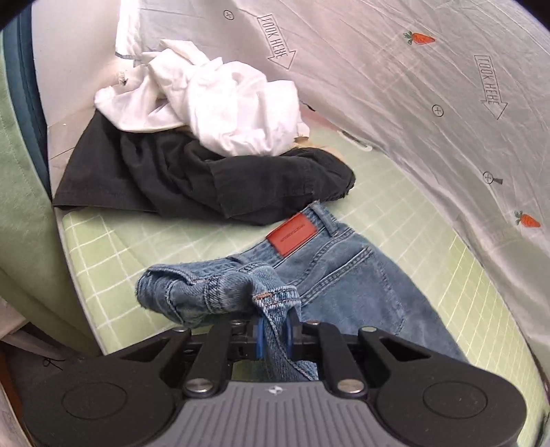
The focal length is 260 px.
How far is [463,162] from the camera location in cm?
43.0

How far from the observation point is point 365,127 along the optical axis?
1.689 ft

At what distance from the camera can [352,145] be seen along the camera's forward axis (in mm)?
532

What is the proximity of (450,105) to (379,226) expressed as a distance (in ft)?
1.04

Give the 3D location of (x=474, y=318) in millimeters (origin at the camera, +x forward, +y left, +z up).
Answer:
(393, -404, -137)

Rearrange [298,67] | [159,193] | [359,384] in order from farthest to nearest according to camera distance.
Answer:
1. [298,67]
2. [159,193]
3. [359,384]

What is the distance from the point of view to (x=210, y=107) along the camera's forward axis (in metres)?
0.30

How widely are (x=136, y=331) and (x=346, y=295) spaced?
0.767 feet

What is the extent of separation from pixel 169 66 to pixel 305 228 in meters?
0.33

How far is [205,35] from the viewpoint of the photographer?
1.310 ft

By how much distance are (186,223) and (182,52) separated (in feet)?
1.00

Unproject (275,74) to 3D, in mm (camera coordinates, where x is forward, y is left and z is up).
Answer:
(465, -2, 383)

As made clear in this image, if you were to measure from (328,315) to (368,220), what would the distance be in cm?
22.0

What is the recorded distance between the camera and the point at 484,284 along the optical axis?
45.2 centimetres

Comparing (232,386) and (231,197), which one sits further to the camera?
(231,197)

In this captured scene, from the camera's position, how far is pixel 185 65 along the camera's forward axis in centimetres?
31.2

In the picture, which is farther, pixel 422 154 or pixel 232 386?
pixel 422 154

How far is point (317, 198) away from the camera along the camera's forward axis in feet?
1.13

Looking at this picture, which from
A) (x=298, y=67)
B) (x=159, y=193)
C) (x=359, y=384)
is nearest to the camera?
(x=359, y=384)

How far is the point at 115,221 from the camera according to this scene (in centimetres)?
28.1

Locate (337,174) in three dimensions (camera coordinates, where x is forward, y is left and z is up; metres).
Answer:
(0.374, -0.095, 0.116)

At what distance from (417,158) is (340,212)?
0.28 meters

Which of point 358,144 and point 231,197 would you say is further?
point 358,144
